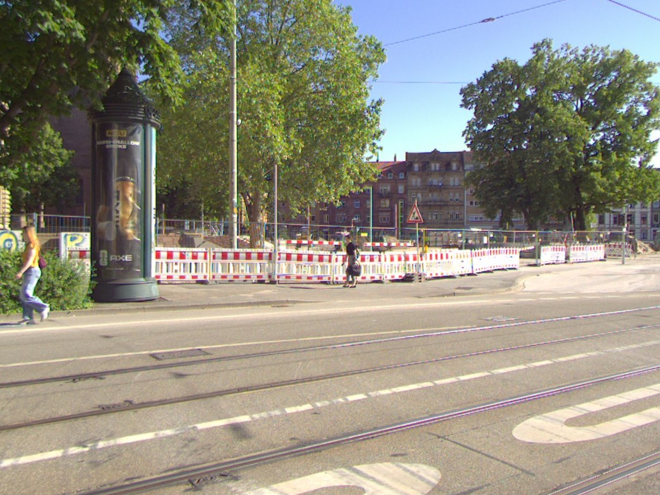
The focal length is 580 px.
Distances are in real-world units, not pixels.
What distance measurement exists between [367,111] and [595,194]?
4462cm

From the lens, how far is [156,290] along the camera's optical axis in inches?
577

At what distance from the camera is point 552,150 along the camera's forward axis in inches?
2207

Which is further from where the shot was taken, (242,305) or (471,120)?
(471,120)

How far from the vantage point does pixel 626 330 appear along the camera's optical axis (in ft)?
30.3

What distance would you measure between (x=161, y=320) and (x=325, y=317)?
2.93m

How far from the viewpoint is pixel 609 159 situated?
58.2m

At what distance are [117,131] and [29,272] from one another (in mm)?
4084

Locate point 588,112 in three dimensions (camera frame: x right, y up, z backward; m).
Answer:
(26.27, 13.28, -60.77)

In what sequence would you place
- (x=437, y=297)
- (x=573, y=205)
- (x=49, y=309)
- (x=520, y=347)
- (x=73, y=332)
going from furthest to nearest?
1. (x=573, y=205)
2. (x=437, y=297)
3. (x=49, y=309)
4. (x=73, y=332)
5. (x=520, y=347)

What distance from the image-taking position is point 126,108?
12.9 metres

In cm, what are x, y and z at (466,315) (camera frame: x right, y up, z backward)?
(244, -119, -1072)

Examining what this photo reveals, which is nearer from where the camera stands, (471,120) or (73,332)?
(73,332)

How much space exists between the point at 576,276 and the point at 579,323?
13.3m

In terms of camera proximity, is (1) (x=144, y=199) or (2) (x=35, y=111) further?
(1) (x=144, y=199)

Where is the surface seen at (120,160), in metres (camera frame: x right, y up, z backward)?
(-4.76, 1.89, -12.86)

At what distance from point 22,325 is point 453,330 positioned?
23.0 feet

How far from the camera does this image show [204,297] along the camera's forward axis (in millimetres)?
13362

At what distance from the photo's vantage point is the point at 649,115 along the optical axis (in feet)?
216

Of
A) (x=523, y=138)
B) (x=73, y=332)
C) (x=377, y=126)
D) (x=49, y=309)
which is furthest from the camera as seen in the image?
(x=523, y=138)

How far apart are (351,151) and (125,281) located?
969 inches

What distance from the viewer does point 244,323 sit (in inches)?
386

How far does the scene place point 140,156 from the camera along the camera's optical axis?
13164mm
